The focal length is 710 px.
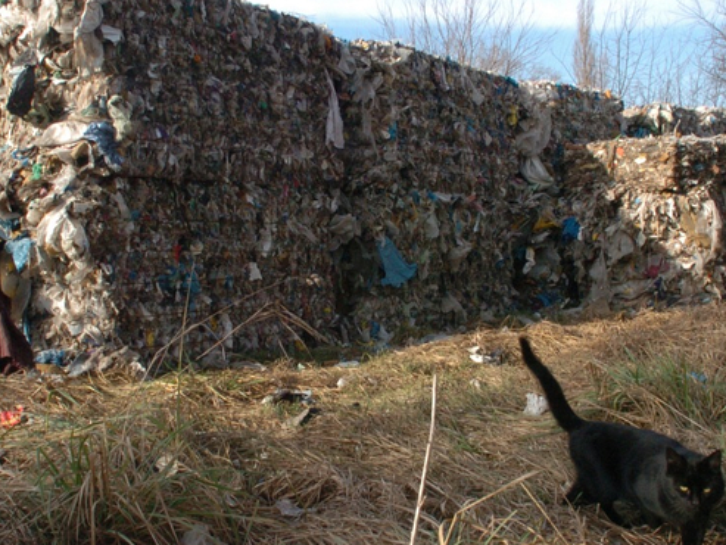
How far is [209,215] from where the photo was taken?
15.4ft

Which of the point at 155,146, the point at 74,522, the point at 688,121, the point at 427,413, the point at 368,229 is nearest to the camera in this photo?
the point at 74,522

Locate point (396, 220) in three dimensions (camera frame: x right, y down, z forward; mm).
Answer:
(282, -434, 5922)

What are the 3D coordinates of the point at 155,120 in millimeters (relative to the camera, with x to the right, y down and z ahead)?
(-1267, -931, 4354)

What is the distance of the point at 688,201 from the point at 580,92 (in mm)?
2336

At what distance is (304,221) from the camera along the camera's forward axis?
209 inches

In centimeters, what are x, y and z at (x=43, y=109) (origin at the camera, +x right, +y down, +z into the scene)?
(-195, -99, 435)

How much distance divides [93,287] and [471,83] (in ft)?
13.5

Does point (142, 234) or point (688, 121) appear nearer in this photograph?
point (142, 234)

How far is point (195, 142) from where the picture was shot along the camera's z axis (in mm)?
4565

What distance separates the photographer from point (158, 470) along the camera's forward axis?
7.29 feet

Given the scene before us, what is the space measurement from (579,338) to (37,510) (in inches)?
162

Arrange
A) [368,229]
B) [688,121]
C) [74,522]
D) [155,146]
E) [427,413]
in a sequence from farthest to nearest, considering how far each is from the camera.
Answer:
[688,121] → [368,229] → [155,146] → [427,413] → [74,522]

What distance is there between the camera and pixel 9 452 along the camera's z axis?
2622 mm

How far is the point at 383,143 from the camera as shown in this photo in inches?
231

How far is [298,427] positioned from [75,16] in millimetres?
2704

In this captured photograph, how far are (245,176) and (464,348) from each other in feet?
6.44

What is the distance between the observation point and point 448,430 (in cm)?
311

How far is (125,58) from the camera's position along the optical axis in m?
4.24

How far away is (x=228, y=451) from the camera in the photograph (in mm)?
2580

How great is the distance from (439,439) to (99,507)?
57.2 inches

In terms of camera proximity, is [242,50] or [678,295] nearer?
[242,50]

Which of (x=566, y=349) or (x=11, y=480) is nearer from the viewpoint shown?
(x=11, y=480)
